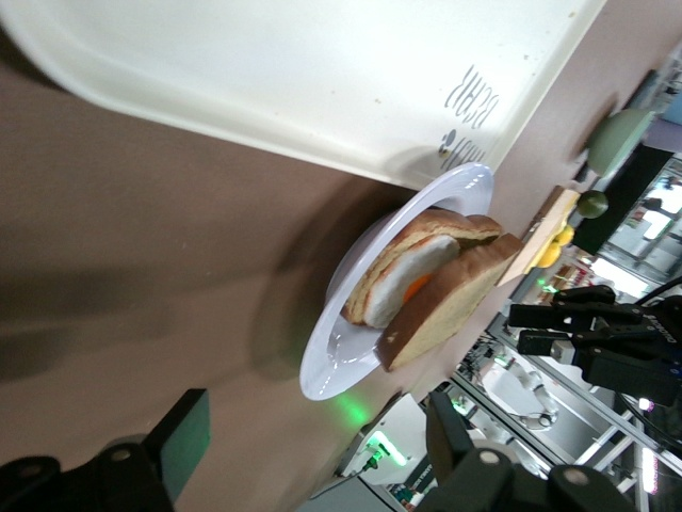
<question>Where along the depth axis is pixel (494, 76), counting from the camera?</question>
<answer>11.5 inches</answer>
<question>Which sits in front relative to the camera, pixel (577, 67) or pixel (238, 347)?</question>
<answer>pixel (238, 347)</answer>
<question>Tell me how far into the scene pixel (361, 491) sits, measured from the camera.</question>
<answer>34.5 inches</answer>
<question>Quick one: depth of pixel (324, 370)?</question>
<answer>12.0 inches</answer>
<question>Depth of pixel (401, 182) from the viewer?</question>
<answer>10.2 inches</answer>
